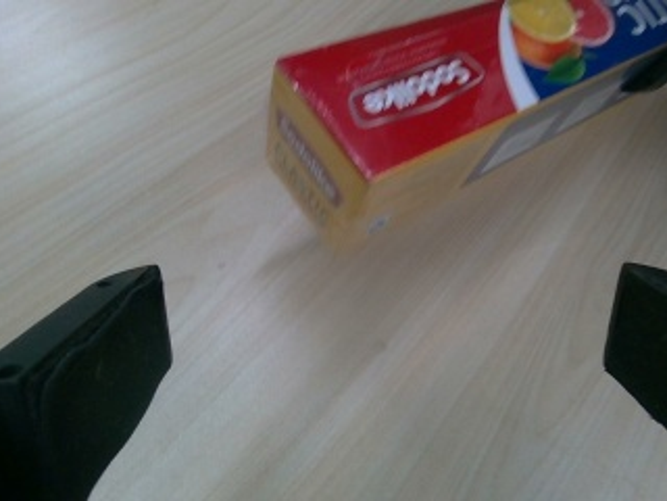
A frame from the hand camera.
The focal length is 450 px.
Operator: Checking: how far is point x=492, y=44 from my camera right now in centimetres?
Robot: About 16.8 cm
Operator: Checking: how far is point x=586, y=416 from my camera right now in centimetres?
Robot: About 21.3 cm
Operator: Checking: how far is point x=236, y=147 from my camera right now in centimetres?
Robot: About 25.1 cm
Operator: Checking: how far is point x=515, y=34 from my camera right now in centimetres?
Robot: About 17.3 cm
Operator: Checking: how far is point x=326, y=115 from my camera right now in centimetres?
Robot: About 14.5 cm
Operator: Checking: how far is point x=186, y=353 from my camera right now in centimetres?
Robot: About 19.7 cm
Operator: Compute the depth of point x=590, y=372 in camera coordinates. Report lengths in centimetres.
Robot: About 22.4 cm
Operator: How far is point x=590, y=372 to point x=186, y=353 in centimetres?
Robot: About 19.5 cm
